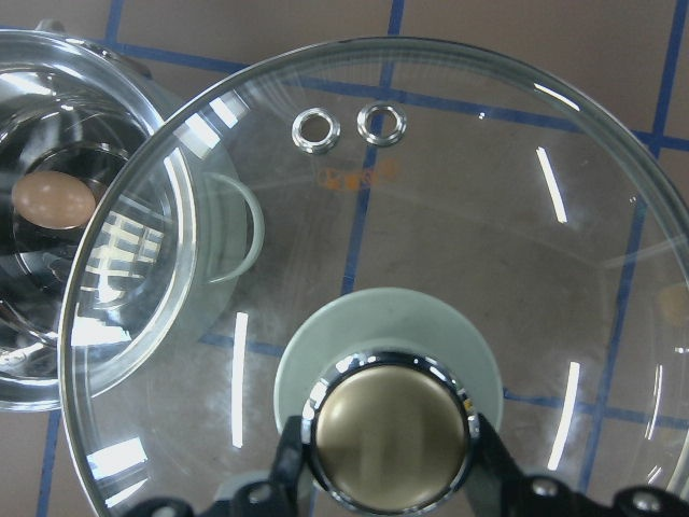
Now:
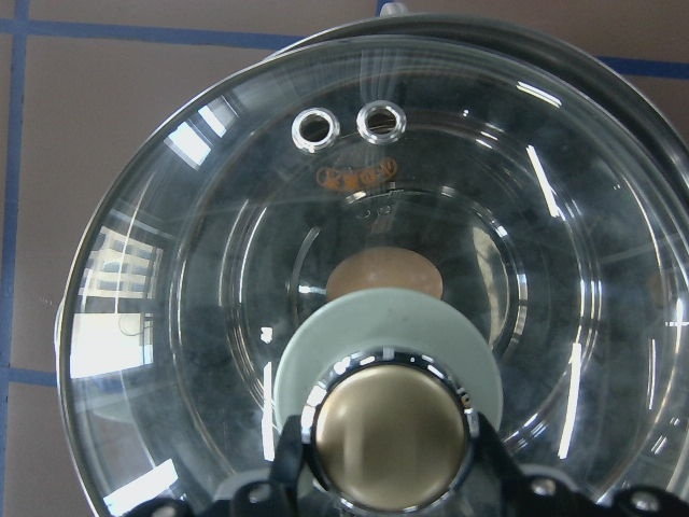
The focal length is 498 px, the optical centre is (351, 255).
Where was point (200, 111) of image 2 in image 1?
moved
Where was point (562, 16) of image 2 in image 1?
[237, 36]
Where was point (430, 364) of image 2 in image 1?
moved
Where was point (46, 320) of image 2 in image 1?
out of view
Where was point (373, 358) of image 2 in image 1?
moved
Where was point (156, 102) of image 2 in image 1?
out of view
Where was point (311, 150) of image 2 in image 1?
moved
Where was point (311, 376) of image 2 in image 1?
moved
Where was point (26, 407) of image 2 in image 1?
out of view
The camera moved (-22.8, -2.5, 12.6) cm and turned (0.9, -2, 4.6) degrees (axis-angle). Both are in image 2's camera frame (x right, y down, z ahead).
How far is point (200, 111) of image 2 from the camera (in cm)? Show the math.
Same point in image 1: it moved, so can't triangulate
Depth ≈ 18.4 cm
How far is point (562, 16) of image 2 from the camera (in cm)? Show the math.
Same point in image 1: (237, 36)
Lens distortion: small
With the camera's turn undone = (237, 36) rotated by (-0.9, 2, -4.6) degrees = (239, 56)
Disparity in x = 239 − 562 = -323 px
Pixels from centre = 239 − 351 = -112 px
Depth = (focal length × move right − pixels from centre × move ahead) ÷ disparity = (498 × (-22.8) − (-112) × 12.6) ÷ (-323) = (-11354.4 − (-1411.2)) ÷ (-323) = -9943.2 ÷ (-323) = 30.8 cm
